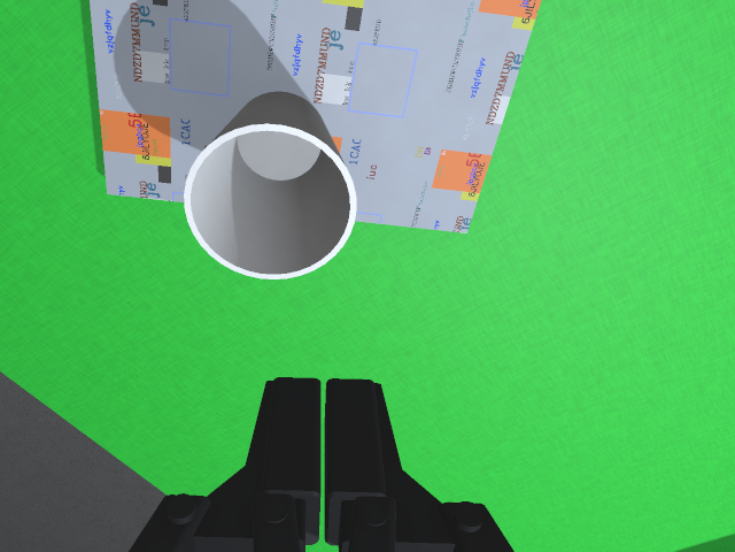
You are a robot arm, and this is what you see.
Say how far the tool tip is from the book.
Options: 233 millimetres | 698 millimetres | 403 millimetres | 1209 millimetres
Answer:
233 millimetres
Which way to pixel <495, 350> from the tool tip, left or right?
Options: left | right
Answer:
right
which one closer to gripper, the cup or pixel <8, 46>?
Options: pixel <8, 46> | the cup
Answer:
the cup
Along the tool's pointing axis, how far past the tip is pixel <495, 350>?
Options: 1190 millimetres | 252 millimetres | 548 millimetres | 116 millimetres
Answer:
252 millimetres
